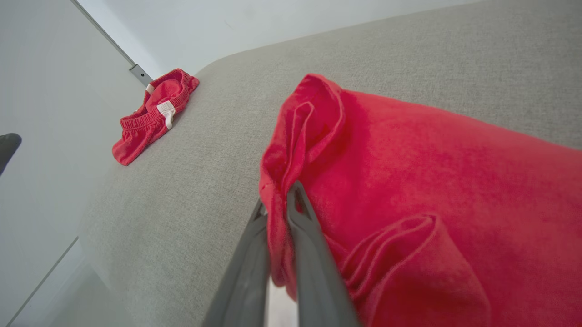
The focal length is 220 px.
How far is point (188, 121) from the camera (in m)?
0.35
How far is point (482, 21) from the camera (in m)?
0.20
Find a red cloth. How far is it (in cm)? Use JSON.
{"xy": [146, 125], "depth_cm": 35.7}
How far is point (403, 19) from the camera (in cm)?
26.0
